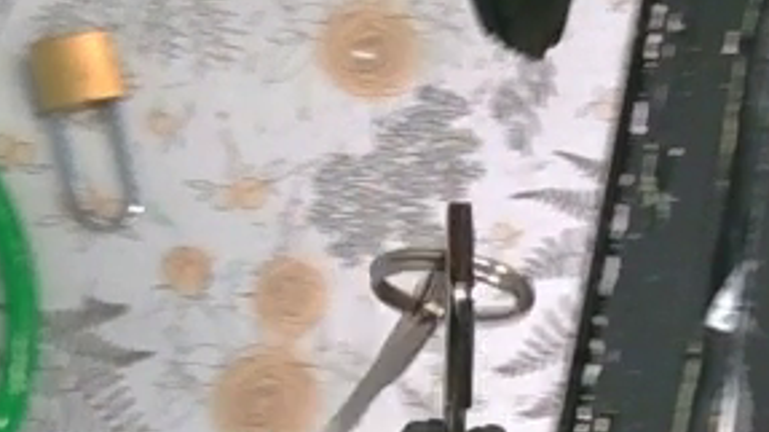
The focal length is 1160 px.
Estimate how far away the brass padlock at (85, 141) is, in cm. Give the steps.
Actual span ~ 7.1 cm
Opposite edges: (70, 36), (99, 229)
Span in pixels = sqrt((99 - 70)**2 + (229 - 36)**2) = 195 px
Distance = focal length * actual span / span in pixels = 1160 * 7.1 / 195 = 42.2 cm
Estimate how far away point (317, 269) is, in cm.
44.7
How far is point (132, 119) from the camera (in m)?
0.437
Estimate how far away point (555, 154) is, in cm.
48.3
